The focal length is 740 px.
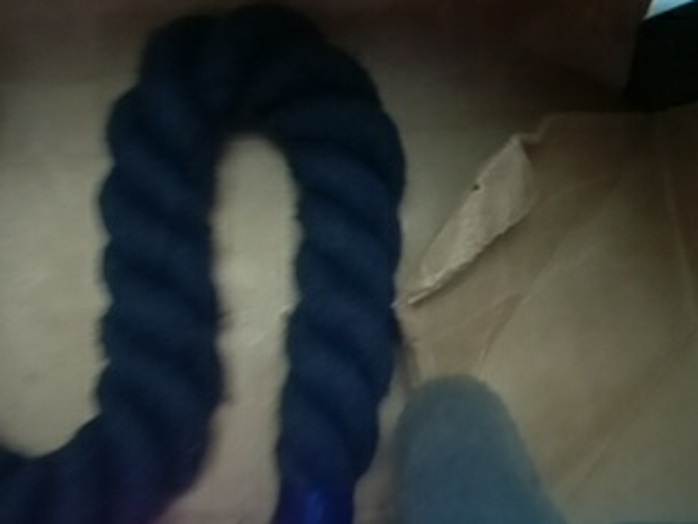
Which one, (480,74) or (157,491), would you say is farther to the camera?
(480,74)

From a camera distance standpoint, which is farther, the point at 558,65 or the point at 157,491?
the point at 558,65

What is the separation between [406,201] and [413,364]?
0.027 m

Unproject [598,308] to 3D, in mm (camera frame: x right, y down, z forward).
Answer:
(42, 8, 124)

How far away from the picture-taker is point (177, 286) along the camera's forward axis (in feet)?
0.354

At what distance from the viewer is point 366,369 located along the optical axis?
11.1 centimetres

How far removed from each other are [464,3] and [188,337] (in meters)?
0.070

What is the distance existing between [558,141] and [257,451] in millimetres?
72

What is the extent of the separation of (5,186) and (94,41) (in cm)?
2.6

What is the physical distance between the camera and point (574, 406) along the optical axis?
0.399 ft

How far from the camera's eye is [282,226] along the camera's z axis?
0.124 m

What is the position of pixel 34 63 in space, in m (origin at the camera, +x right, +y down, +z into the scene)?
(-0.049, -0.031, 0.116)

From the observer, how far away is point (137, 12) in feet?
0.381

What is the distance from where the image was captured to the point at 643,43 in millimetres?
125

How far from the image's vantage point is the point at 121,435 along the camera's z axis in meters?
0.103

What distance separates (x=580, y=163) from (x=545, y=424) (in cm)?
4.5

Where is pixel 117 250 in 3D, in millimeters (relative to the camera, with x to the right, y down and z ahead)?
(-34, -2, 108)

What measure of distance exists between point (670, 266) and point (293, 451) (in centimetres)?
7.1

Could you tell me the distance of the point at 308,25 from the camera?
11.6cm

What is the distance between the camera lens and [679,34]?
0.398 ft
